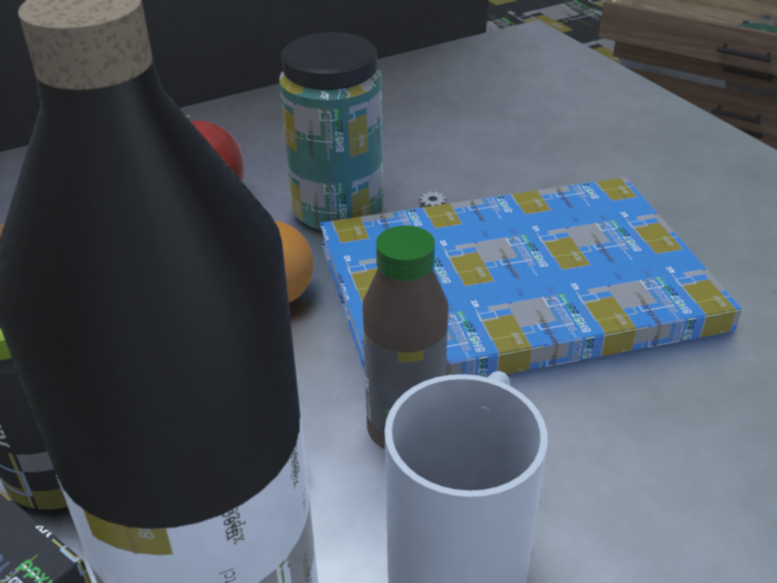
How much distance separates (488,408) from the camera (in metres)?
0.415

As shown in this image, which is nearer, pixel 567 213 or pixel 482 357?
pixel 482 357

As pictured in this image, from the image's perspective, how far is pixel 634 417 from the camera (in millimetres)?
531

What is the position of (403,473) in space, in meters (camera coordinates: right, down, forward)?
(0.006, 0.075, 0.366)

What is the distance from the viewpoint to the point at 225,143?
0.675 metres

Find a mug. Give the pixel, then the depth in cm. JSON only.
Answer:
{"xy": [462, 455], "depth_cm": 44.0}

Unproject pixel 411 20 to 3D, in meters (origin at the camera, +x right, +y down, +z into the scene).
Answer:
(0.028, -0.328, 1.067)

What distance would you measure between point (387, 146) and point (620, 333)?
31.1 cm

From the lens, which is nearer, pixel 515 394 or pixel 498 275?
pixel 515 394

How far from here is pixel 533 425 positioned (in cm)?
39.2

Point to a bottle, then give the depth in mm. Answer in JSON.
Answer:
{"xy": [150, 320], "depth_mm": 237}

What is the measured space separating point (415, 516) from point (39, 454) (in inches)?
7.98

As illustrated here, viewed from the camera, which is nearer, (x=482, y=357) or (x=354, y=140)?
(x=482, y=357)

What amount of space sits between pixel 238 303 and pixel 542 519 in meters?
0.283

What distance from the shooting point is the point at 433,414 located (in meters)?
0.418

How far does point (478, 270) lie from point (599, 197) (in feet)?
0.449

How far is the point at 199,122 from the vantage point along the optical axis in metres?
0.684

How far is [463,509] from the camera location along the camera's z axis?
14.18 inches

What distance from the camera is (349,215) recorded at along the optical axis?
67.1 centimetres
